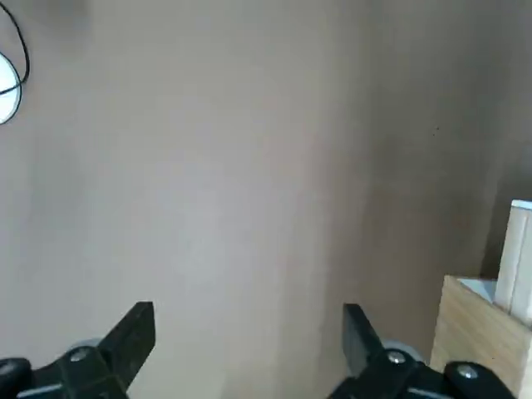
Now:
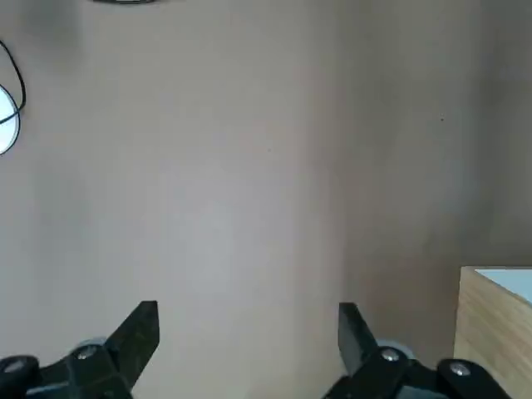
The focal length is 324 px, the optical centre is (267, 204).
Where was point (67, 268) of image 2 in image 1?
[56, 243]
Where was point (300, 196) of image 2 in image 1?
[292, 192]
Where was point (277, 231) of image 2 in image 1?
[267, 224]
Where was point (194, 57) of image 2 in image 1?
[200, 46]
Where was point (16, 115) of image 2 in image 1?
[17, 88]
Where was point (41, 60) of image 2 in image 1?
[47, 34]
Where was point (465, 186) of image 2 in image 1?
[455, 196]
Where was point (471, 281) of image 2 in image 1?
[454, 291]
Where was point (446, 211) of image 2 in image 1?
[435, 219]
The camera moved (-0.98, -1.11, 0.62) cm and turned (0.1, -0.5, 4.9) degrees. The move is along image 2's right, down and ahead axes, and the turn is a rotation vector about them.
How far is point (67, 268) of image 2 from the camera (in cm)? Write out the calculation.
In image 1: (56, 243)
Lens distortion: small
With the camera's turn undone = (56, 243) rotated by (-0.1, 0.5, -4.9) degrees = (64, 261)
Disparity in y = 261 - 268 = -7 px, too small to triangulate
Depth: about 61.8 cm
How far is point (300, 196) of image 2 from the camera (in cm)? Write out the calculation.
In image 1: (292, 192)
Lens distortion: small
With the camera's turn undone = (292, 192) rotated by (-0.1, 0.5, -4.9) degrees = (294, 190)
Disparity in x = 294 - 300 = -6 px, too small to triangulate
Depth: about 57.8 cm
